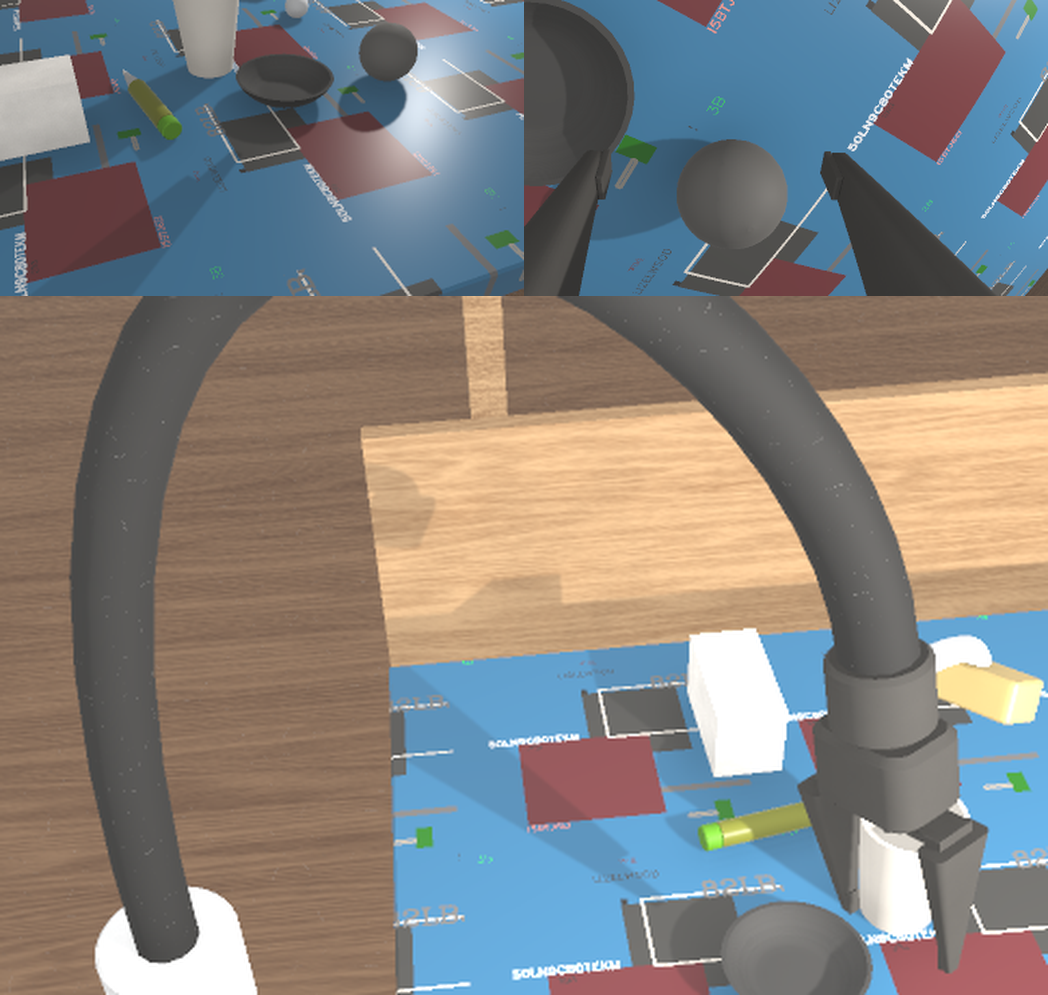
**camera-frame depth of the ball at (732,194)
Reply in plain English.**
The ball at (732,194) appears at a camera distance of 19.9 centimetres.

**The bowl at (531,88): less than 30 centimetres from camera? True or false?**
true

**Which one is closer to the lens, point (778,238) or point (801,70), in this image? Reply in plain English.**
Weighing point (778,238) against point (801,70) for camera distance, the nearer is point (801,70).

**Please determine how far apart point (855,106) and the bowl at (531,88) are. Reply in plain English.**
The vector from point (855,106) to the bowl at (531,88) has a length of 18.0 centimetres.

